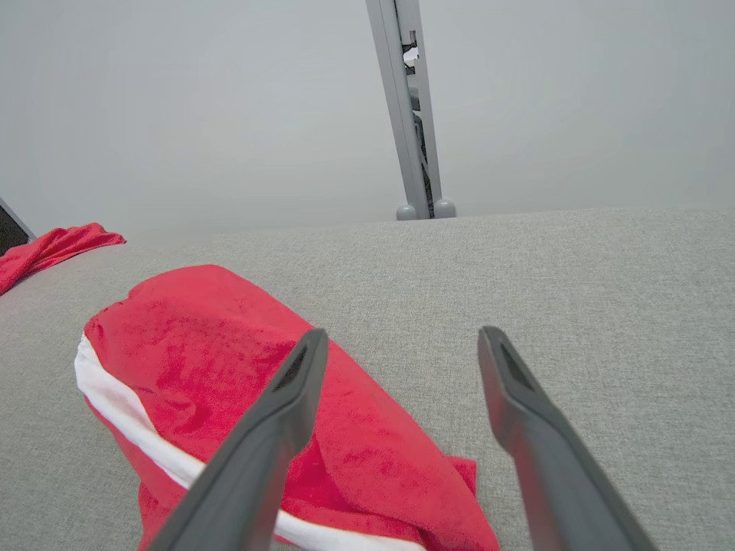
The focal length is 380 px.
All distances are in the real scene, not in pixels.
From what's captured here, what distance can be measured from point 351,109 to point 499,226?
1.122ft

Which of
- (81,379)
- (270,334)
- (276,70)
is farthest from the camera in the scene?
(276,70)

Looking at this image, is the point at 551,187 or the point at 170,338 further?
the point at 551,187

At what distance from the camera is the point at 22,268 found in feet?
1.743

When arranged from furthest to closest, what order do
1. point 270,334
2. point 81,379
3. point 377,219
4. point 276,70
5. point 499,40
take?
1. point 377,219
2. point 276,70
3. point 499,40
4. point 81,379
5. point 270,334

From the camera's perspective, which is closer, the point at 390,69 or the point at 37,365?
the point at 37,365

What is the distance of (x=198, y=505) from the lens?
0.060 m

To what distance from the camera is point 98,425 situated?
0.270 metres

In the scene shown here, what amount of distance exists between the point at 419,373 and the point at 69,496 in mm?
224

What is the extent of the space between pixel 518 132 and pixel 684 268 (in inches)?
14.22

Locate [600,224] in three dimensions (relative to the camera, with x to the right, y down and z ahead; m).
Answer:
(0.216, -0.047, 0.338)

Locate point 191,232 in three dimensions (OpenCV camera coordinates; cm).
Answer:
(-37.9, -9.3, 84.2)

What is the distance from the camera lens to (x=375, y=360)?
0.258 metres

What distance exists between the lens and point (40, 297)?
0.464 metres

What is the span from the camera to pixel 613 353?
8.64 inches

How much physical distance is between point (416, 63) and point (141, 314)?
1.609 ft

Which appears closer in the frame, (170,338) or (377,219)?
(170,338)

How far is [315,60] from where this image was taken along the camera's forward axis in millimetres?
558

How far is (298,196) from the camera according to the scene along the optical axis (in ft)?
2.369

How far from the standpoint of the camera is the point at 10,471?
0.856 feet

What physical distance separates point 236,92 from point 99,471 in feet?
1.827

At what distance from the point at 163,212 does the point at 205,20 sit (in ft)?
1.328

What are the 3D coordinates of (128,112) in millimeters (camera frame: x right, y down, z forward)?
(-415, -282, 676)
